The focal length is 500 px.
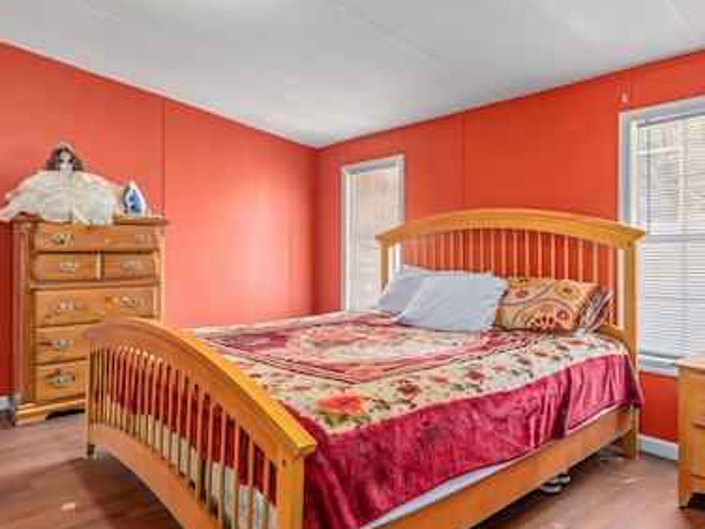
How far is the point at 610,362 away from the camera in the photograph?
8.17ft

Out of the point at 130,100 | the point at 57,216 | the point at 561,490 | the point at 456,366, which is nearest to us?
the point at 456,366

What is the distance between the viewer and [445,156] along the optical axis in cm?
397

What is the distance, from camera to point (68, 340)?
3.59m

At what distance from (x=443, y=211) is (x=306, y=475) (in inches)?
116

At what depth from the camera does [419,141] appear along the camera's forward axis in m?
4.19

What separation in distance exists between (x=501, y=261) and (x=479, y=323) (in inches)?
30.7

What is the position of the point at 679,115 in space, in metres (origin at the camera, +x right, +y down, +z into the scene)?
(1.83, -0.83, 2.61)

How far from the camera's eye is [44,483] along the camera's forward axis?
103 inches

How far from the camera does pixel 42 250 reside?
3.49m

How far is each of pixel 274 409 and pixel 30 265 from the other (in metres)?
2.89

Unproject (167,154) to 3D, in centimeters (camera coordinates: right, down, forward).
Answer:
(-152, -93, 442)

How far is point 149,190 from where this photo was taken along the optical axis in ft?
14.2

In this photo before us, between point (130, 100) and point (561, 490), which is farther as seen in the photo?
point (130, 100)

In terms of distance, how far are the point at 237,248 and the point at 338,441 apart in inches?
143

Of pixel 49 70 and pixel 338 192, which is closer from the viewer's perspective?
pixel 49 70

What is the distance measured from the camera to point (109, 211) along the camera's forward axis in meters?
3.68

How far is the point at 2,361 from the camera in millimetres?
3831

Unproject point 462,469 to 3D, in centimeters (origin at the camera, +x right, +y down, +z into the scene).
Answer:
(38, 70, 169)

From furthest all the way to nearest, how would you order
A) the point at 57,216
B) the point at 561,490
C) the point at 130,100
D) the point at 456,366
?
1. the point at 130,100
2. the point at 57,216
3. the point at 561,490
4. the point at 456,366

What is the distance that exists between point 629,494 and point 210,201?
12.7 feet

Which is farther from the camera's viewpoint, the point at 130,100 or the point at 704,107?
the point at 130,100

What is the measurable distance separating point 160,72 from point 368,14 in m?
1.96
